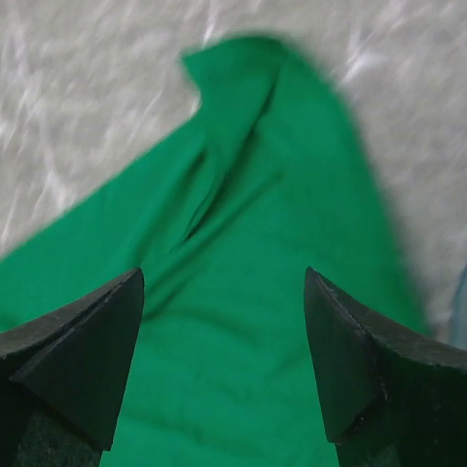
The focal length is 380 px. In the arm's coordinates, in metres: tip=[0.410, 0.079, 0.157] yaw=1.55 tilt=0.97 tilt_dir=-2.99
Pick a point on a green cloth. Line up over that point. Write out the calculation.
Green cloth: pixel (257, 194)
Spot straight below the gripper: (279, 269)
Gap right in the image ≈ -0.016 m
Gap up in the image ≈ 0.058 m
Image right, in the arm's axes = (cos(yaw), sin(yaw)) = (cos(1.55), sin(1.55)) = (0.021, 1.000)
Image up, in the arm's axes = (-sin(yaw), cos(yaw)) = (-1.000, 0.021)
Move = gap right × image right + gap up × image up = -0.016 × (0.021, 1.000) + 0.058 × (-1.000, 0.021) = (-0.058, -0.015) m
New position = tip + move = (0.410, 0.079) + (-0.058, -0.015) = (0.352, 0.064) m
Length of the move = √((-0.058)² + (-0.015)²) = 0.060 m
Already lined up (within 0.02 m)? 0.060 ≥ 0.02, so no
